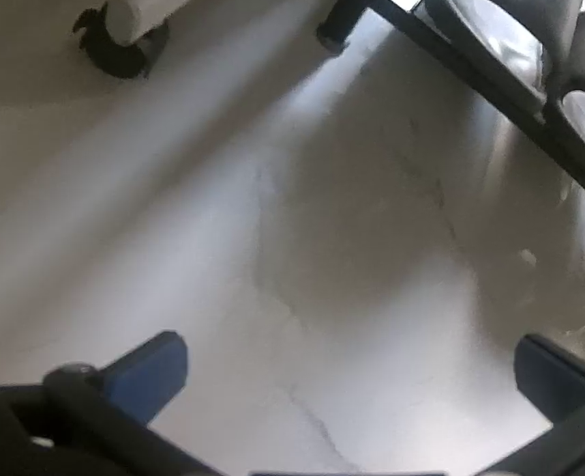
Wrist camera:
In terms of distance to the camera, which is greater: the surface at (342, 444) or the point seen at (560, 154)? Tell me briefly.

Farther: the point seen at (560, 154)

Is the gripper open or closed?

The gripper is open, with its two fingers spread wide apart.

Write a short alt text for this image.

A robot gripper above a pale marbled floor, with a caster and a black frame near the top edge.

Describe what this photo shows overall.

The camera looks down at a pale, shiny floor with faint marbled veins and soft bands of light and shadow. A white post on a dark caster is at the top left, and part of a black-framed object with a leg is at the top right. Dark gripper fingers with blue-grey pads reach in from the bottom corners.

